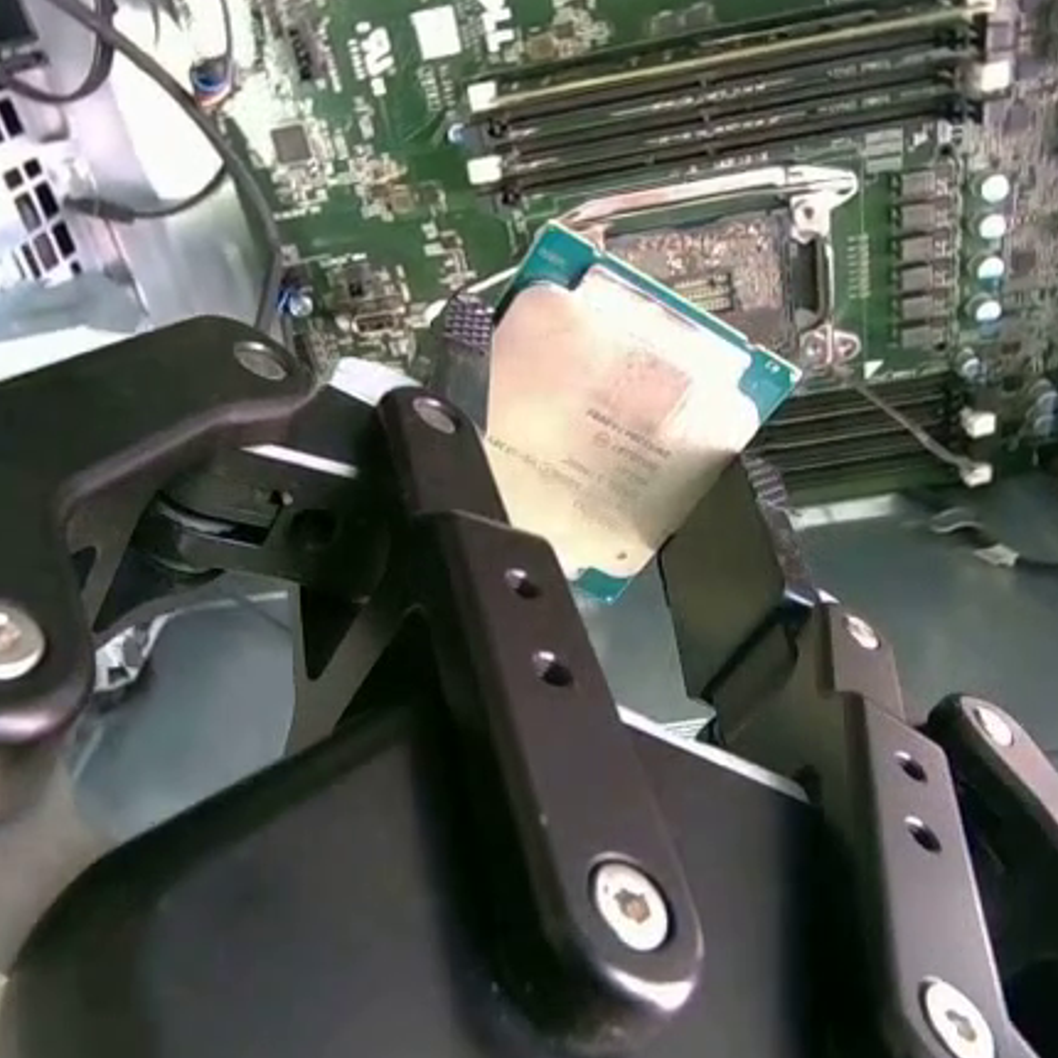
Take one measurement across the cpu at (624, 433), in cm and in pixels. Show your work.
True size ≈ 4.0 cm
Edges: (491, 350), (708, 486)
Size in pixels = √((708 − 491)² + (486 − 350)²) = 256 px
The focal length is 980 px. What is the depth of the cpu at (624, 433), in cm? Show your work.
Depth = focal length × true size / size in pixels = 980 × 4.0 / 256 = 15.3 cm
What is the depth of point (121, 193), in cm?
32.8
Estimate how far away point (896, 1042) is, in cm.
6.4
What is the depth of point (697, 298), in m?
0.327
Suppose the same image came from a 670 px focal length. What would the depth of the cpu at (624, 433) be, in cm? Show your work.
Depth = focal length × true size / size in pixels = 670 × 4.0 / 256 = 10.5 cm
